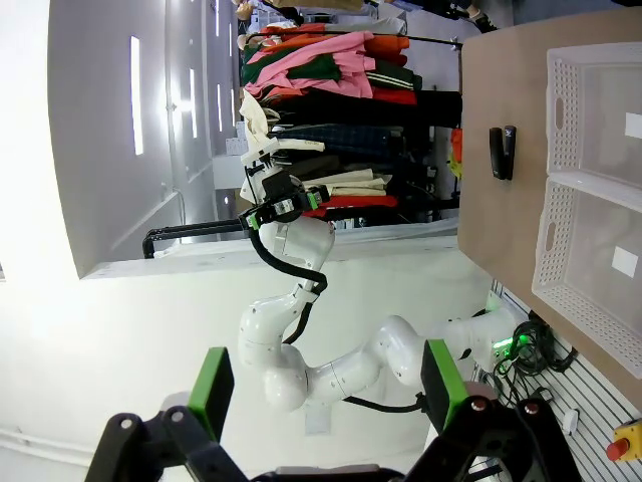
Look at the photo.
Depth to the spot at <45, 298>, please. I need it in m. Relative to the camera, the spot at <45, 298> sits at a depth of 1.565 m.
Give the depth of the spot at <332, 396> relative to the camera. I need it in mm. From the lens, the spot at <332, 396> is about 905 mm away.
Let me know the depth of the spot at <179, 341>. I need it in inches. From where the picture was taken, the spot at <179, 341> is about 65.1 in away.
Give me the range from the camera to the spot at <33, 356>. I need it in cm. From the viewpoint of this photo, the spot at <33, 356> is 164.3 cm away.
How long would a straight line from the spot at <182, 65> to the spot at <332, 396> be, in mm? Measured point to point, the spot at <182, 65> and the spot at <332, 396> are 4161 mm apart.
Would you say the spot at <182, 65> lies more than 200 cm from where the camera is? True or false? true
